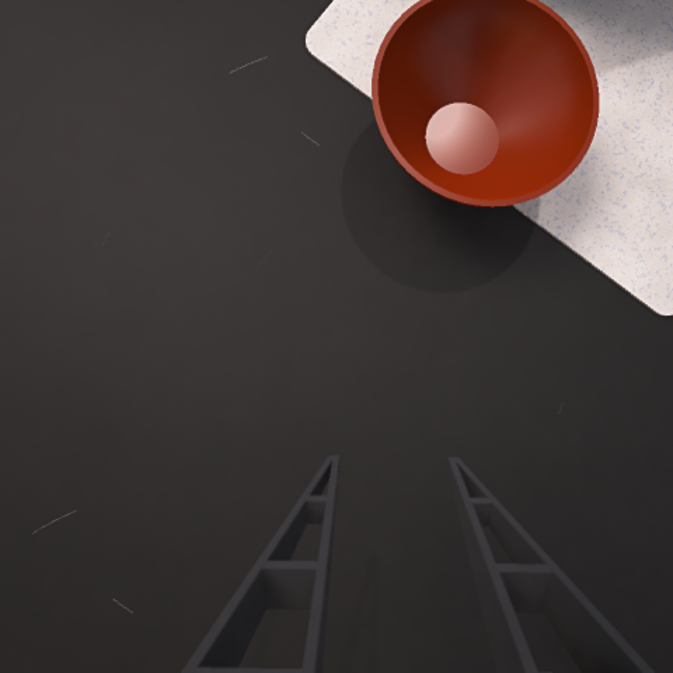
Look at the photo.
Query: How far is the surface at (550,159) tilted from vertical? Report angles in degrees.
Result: 36 degrees
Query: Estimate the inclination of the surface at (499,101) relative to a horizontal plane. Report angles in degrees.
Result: 42 degrees
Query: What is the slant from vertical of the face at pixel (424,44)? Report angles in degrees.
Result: 37 degrees
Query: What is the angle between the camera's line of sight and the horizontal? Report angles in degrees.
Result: 86 degrees
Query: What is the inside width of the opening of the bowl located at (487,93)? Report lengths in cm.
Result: 9.2 cm
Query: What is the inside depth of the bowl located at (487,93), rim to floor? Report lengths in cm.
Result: 3.4 cm
